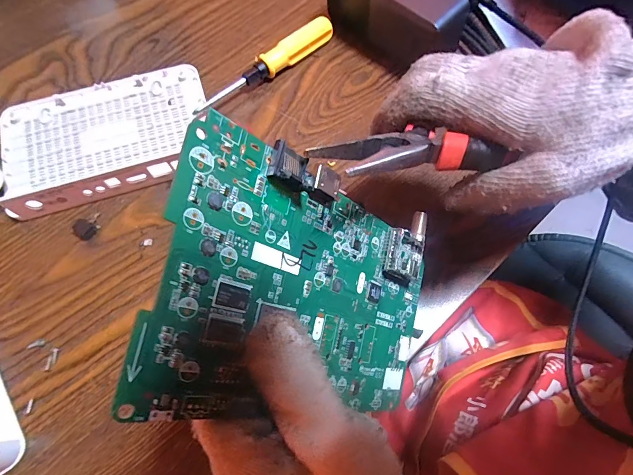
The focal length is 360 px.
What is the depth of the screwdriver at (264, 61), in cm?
34.3
